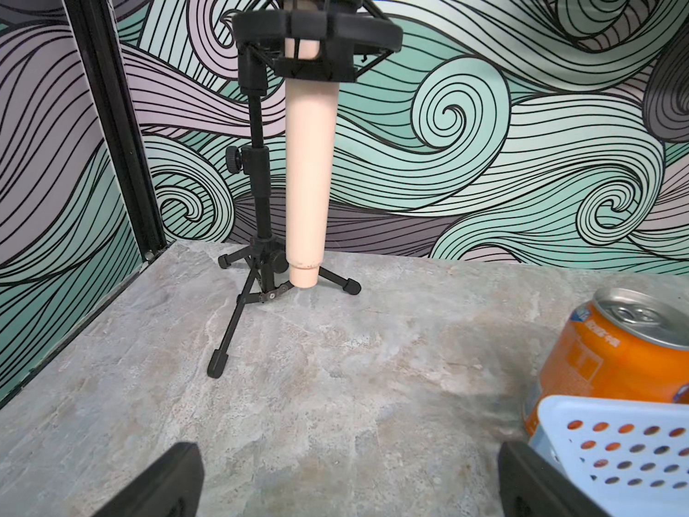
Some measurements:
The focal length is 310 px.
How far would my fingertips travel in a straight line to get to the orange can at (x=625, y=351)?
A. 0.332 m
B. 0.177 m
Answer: B.
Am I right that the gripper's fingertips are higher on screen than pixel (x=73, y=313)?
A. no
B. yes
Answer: A.
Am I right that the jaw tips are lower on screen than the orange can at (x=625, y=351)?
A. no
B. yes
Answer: B.
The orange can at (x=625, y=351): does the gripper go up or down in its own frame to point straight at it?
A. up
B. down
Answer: B.
